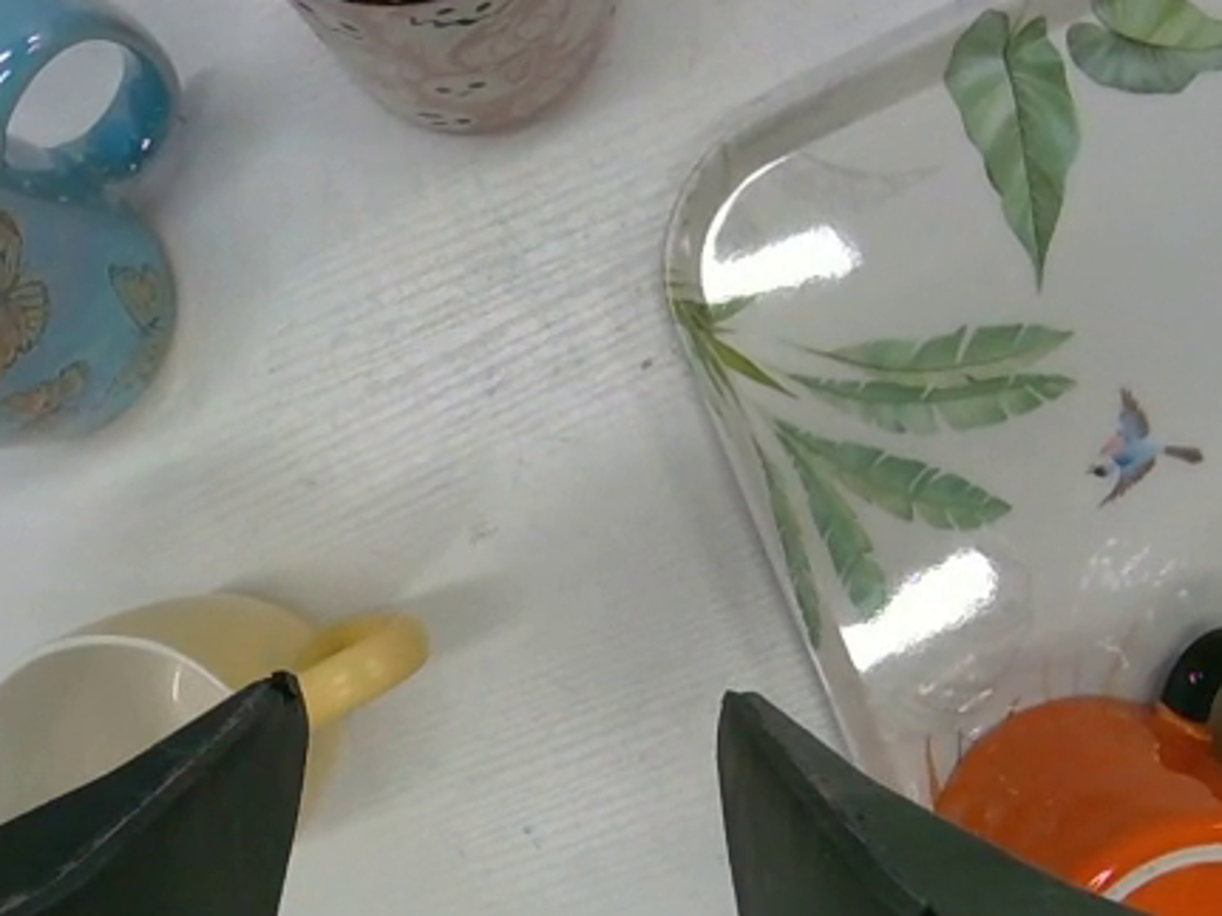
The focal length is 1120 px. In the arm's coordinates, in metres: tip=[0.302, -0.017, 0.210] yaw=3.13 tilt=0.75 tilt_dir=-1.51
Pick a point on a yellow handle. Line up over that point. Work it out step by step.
Yellow handle: pixel (361, 656)
Where the gripper would land: (577, 548)
Offset right in the picture ≈ -0.046 m
Offset up in the picture ≈ -0.017 m
Picture right, in the arm's axes = (cos(yaw), sin(yaw)) = (cos(3.13), sin(3.13)) = (-1.000, 0.012)
Picture up, in the arm's axes = (-sin(yaw), cos(yaw)) = (-0.012, -1.000)
Move = offset right * picture right + offset up * picture up = -0.046 * (-1.000, 0.012) + (-0.017) * (-0.012, -1.000) = (0.046, 0.016) m
Goal = tip + move = (0.302, -0.017) + (0.046, 0.016) = (0.348, -0.001) m
Length of the move = sqrt(0.046^2 + 0.016^2) = 0.049 m
Lined up before moving (within 0.02 m)? 0.049 >= 0.02, so no
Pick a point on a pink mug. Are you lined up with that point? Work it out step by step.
Pink mug: pixel (463, 1)
Where the gripper would land: (577, 548)
Offset right in the picture ≈ -0.017 m
Offset up in the picture ≈ 0.120 m
Picture right, in the arm's axes = (cos(yaw), sin(yaw)) = (cos(3.13), sin(3.13)) = (-1.000, 0.012)
Picture up, in the arm's axes = (-sin(yaw), cos(yaw)) = (-0.012, -1.000)
Move = offset right * picture right + offset up * picture up = -0.017 * (-1.000, 0.012) + 0.120 * (-0.012, -1.000) = (0.016, -0.120) m
Goal = tip + move = (0.302, -0.017) + (0.016, -0.120) = (0.318, -0.137) m
Length of the move = sqrt(0.016^2 + (-0.120)^2) = 0.121 m
Lined up (within 0.02 m)? 0.121 >= 0.02, so no
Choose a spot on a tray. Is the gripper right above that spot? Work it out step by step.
Tray: pixel (1061, 299)
Where the gripper would land: (577, 548)
Offset right in the picture ≈ 0.139 m
Offset up in the picture ≈ 0.074 m
Picture right, in the arm's axes = (cos(yaw), sin(yaw)) = (cos(3.13), sin(3.13)) = (-1.000, 0.012)
Picture up, in the arm's axes = (-sin(yaw), cos(yaw)) = (-0.012, -1.000)
Move = offset right * picture right + offset up * picture up = 0.139 * (-1.000, 0.012) + 0.074 * (-0.012, -1.000) = (-0.140, -0.072) m
Goal = tip + move = (0.302, -0.017) + (-0.140, -0.072) = (0.162, -0.089) m
Length of the move = sqrt((-0.140)^2 + (-0.072)^2) = 0.157 m
Lined up (within 0.02 m)? 0.157 >= 0.02, so no
